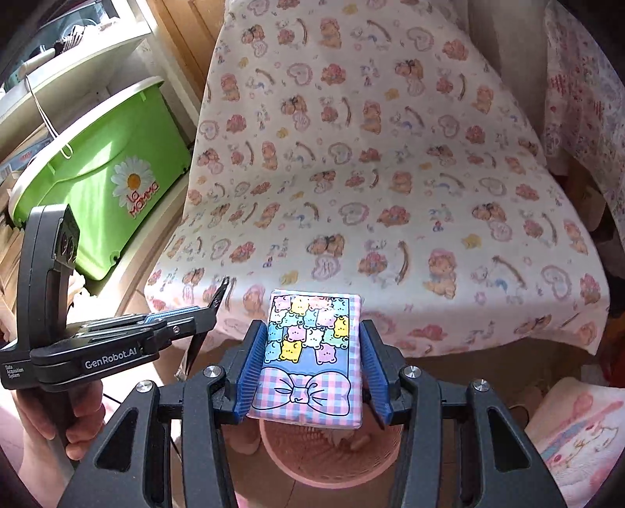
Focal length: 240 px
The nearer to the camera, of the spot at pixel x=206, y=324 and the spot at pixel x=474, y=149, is the spot at pixel x=206, y=324.
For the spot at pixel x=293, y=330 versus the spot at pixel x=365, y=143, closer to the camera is the spot at pixel x=293, y=330.
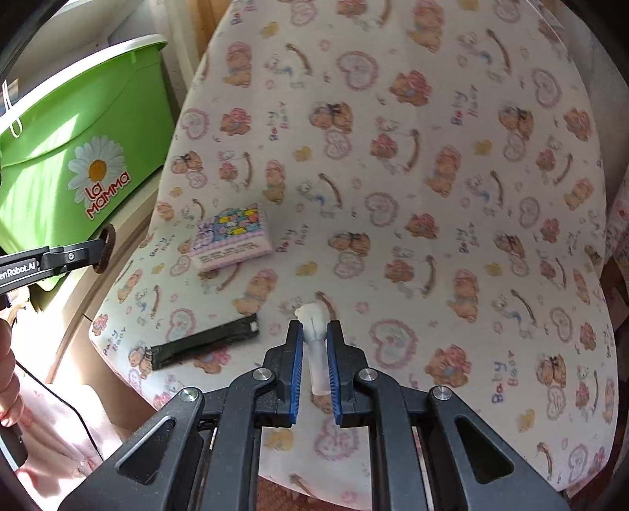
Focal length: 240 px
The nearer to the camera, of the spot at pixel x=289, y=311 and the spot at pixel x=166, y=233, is the spot at pixel x=289, y=311.
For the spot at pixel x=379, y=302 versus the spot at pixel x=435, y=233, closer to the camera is the spot at pixel x=379, y=302.
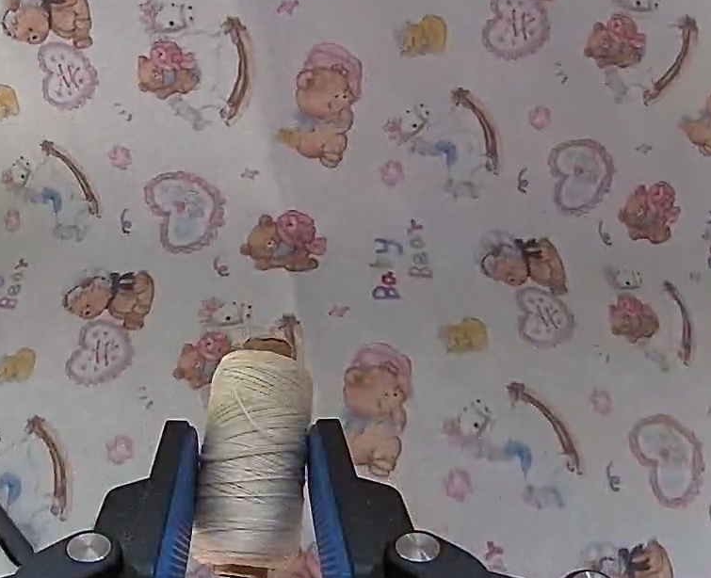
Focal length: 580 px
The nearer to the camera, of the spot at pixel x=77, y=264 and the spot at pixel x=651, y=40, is the spot at pixel x=651, y=40.
